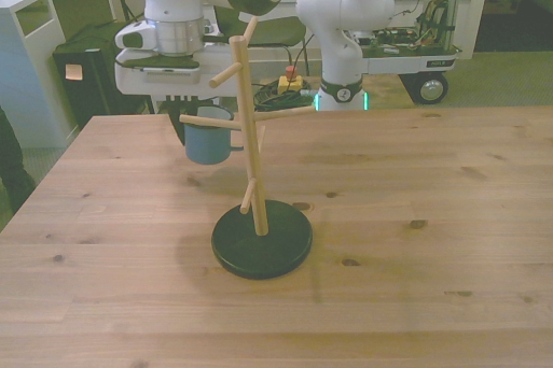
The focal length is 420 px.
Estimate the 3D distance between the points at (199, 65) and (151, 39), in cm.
8.2
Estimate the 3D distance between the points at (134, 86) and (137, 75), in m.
0.020
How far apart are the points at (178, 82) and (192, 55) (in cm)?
5.2
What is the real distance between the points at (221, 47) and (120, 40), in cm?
14.9
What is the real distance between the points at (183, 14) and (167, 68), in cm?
9.9
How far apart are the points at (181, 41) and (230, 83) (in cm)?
10.1
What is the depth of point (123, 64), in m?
0.648
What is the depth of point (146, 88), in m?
0.672
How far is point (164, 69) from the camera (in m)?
0.658
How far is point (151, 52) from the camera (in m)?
0.634
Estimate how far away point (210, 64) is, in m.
0.655
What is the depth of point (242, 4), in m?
0.606
